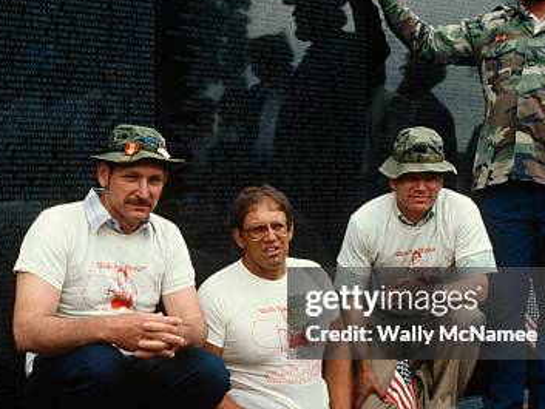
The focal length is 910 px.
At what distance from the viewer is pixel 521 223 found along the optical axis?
16.1 feet

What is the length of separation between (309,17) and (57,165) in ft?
5.83

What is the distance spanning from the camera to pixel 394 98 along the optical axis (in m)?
5.54

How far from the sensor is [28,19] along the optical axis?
4101mm

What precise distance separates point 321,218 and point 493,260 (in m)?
1.06

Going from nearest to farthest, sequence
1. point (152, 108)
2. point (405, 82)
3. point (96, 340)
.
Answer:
point (96, 340) < point (152, 108) < point (405, 82)

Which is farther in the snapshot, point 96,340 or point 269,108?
point 269,108

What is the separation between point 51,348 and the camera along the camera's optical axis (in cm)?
346

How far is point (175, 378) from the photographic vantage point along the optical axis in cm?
363

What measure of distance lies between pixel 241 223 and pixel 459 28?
197cm

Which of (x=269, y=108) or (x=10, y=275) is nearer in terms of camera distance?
(x=10, y=275)

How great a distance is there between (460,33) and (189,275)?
7.60 ft

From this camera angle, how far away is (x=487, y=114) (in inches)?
199

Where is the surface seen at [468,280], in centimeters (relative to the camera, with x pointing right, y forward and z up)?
(93, 442, -36)

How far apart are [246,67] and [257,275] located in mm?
1287

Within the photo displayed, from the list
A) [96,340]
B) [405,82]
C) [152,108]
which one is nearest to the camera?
[96,340]

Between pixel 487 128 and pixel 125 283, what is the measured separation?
2284 mm

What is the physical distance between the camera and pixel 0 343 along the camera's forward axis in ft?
13.3

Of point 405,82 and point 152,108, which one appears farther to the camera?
point 405,82

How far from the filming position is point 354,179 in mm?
5346

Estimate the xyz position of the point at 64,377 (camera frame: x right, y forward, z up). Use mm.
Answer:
(-801, 3456, -666)

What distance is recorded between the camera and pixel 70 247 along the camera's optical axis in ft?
12.0

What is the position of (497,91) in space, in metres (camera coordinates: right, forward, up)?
(1.20, 4.98, 0.60)
